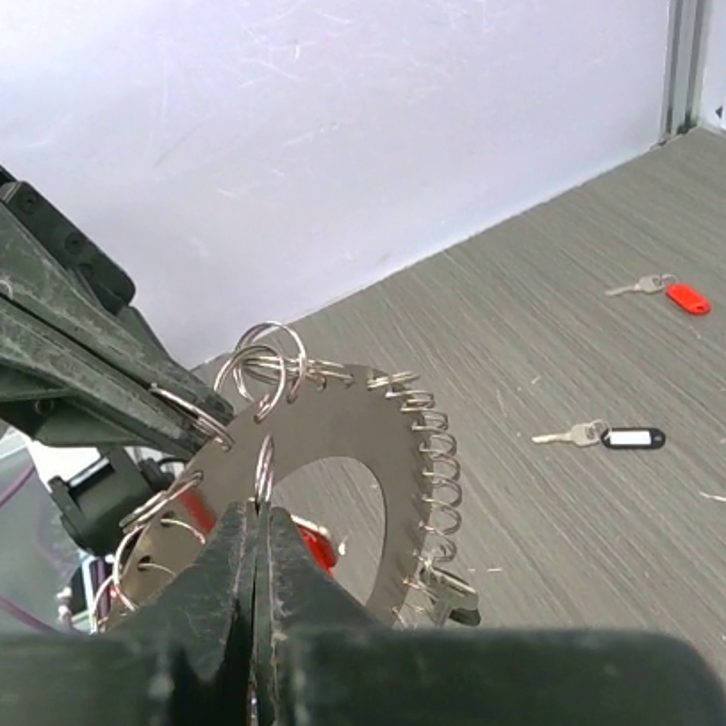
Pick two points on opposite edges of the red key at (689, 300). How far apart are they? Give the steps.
Real size ≈ 4.3 cm
Opposite edges: (671, 285), (706, 313)
Apparent size = √((706 − 671)² + (313 − 285)²) = 45 px
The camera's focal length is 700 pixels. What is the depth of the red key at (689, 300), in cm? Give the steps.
Distance from the camera = focal length × real size ÷ apparent size = 700 × 4.3 ÷ 45 = 66.9 cm
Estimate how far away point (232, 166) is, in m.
0.756
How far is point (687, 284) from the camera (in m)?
0.671
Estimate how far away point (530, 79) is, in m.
0.784
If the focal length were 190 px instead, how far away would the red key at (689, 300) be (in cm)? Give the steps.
Distance from the camera = focal length × real size ÷ apparent size = 190 × 4.3 ÷ 45 = 18.2 cm
